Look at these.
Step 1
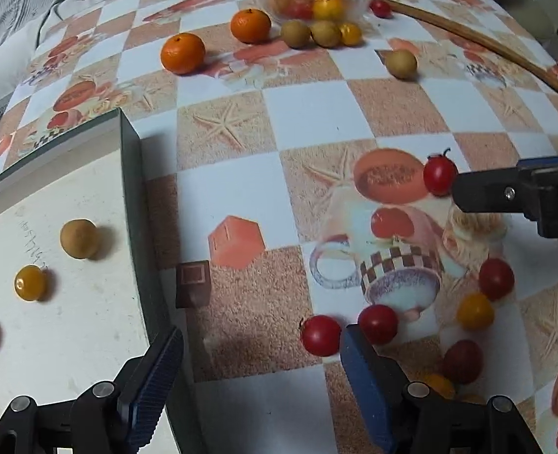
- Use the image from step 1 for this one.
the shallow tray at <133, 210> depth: 14.5 centimetres
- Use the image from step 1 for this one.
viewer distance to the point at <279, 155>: 18.8 centimetres
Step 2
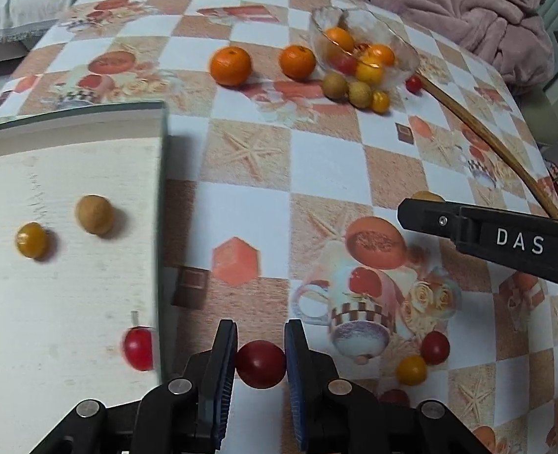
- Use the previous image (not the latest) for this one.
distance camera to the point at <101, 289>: 15.2 centimetres
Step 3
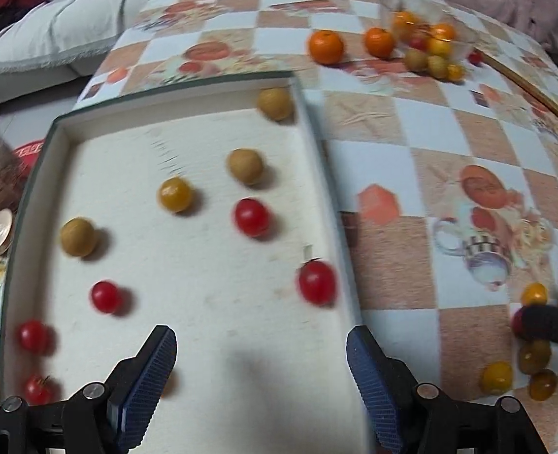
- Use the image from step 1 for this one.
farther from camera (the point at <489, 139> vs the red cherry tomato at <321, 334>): the point at <489, 139>
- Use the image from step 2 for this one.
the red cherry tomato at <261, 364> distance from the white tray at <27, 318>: 15.3 centimetres
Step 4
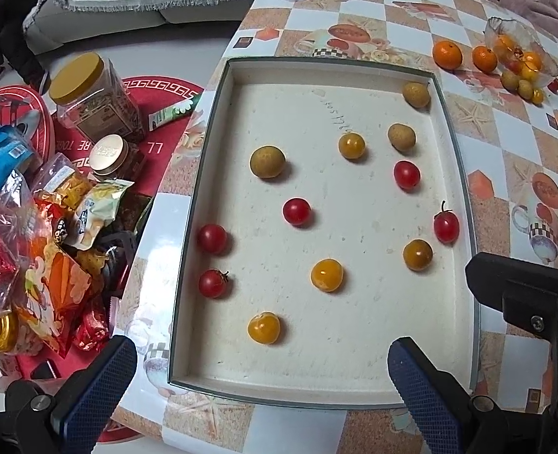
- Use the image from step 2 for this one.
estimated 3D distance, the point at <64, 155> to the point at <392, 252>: 26.3 centimetres
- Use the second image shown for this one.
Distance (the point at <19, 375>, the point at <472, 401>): 33.1 centimetres
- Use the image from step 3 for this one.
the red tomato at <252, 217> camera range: 17.0 centimetres
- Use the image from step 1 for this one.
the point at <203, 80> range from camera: 22.5 centimetres
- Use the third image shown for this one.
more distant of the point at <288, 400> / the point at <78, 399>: the point at <288, 400>
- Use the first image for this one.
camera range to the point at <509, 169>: 9.6 centimetres
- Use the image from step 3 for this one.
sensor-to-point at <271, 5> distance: 34.6 centimetres
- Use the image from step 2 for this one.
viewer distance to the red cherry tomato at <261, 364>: 10.6 centimetres
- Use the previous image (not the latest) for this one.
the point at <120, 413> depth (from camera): 6.0 centimetres
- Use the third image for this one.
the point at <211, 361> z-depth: 15.0 centimetres
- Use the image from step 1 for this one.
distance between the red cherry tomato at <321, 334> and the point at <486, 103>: 24.6 centimetres
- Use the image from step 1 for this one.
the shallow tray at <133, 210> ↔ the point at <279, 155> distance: 9.4 centimetres
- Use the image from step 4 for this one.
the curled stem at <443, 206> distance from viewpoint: 23.5 centimetres
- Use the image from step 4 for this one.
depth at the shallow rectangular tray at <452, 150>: 22.3 centimetres
